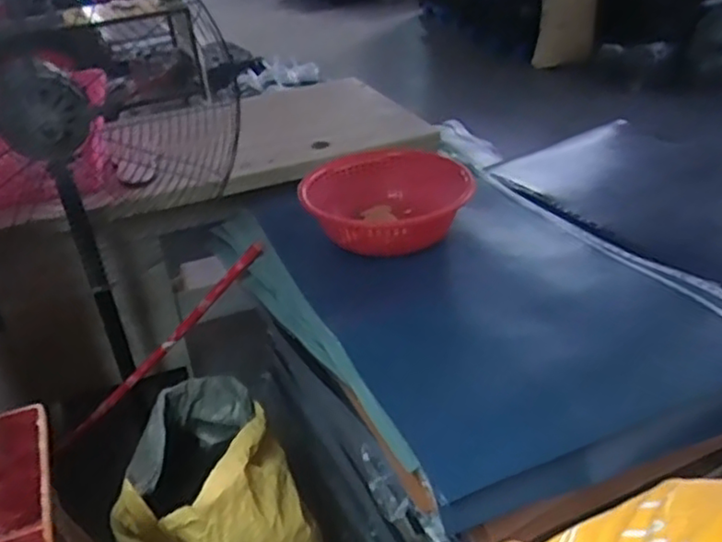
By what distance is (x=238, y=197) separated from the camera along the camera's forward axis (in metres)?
1.66

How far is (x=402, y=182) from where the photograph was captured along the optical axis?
1522mm

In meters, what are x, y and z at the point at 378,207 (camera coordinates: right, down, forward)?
(0.038, -0.141, 1.490)

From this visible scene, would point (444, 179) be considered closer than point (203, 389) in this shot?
No

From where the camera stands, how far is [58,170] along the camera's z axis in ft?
3.93

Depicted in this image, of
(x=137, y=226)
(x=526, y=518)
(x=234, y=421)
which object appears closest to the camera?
(x=526, y=518)

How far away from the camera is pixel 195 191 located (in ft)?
4.46

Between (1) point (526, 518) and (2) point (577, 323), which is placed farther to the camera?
(2) point (577, 323)

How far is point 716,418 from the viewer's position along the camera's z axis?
102.9 cm

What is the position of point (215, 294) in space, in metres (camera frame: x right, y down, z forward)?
(-0.320, 0.052, 1.460)

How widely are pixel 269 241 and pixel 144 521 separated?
702mm

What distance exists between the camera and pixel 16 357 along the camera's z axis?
2.03 m

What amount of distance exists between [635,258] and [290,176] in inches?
33.84

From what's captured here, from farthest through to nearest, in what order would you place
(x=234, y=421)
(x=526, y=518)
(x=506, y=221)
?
(x=506, y=221)
(x=234, y=421)
(x=526, y=518)

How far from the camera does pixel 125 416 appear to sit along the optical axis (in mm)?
1746

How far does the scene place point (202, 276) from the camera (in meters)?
2.12

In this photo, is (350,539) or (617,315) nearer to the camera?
(617,315)

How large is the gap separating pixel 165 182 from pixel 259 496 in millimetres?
671

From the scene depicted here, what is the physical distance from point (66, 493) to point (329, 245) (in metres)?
0.91

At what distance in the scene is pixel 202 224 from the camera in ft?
5.19

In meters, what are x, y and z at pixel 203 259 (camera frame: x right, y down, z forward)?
(-0.497, -0.036, 2.081)

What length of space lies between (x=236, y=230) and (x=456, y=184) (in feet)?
1.68

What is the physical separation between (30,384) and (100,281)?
0.93m
